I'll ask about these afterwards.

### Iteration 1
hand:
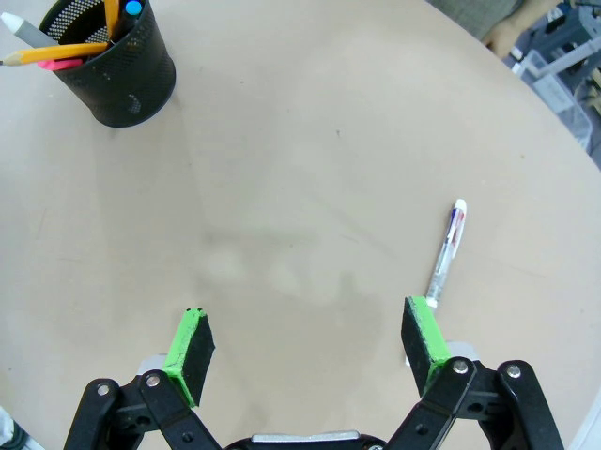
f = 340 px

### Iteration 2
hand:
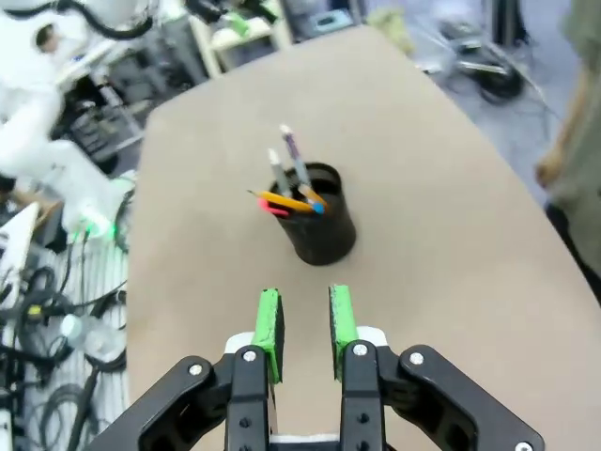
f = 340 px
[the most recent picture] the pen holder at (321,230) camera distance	34.3 cm
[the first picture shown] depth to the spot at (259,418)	23.1 cm
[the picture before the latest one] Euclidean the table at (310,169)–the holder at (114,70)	15.5 cm
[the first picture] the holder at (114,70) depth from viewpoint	16.3 cm
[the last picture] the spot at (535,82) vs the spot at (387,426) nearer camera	the spot at (387,426)
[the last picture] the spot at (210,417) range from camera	9.2 cm
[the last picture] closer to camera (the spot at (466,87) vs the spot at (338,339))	the spot at (338,339)
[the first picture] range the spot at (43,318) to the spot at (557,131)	53.8 cm
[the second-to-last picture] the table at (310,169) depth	25.2 cm
